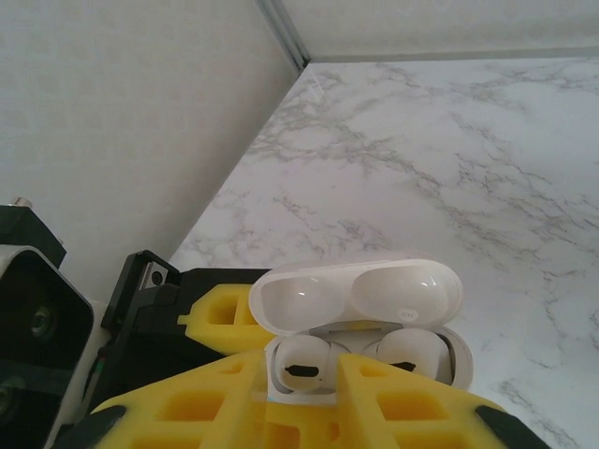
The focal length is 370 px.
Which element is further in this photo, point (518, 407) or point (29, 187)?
point (29, 187)

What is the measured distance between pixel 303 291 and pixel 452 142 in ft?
1.561

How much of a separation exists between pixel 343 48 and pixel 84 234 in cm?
60.9

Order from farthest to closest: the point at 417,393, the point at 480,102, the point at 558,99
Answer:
the point at 480,102 > the point at 558,99 > the point at 417,393

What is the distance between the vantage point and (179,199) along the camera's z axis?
0.728m

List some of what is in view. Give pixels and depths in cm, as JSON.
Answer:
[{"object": "white charging case", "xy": [461, 363], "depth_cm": 9.4}]

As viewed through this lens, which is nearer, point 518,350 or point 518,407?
point 518,407

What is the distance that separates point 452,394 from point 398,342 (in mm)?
29

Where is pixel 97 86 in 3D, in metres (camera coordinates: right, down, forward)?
(-0.311, -0.217, 0.564)

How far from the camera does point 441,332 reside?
100mm

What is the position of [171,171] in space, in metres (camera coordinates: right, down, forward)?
(-0.243, -0.106, 0.700)

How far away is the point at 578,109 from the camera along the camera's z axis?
45.2 cm

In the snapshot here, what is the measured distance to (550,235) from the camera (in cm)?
39.3

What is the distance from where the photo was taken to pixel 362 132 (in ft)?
2.005

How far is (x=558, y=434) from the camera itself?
31.0cm

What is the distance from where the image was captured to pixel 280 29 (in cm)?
78.1

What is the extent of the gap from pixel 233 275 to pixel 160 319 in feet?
0.097

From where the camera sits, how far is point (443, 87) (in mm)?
578
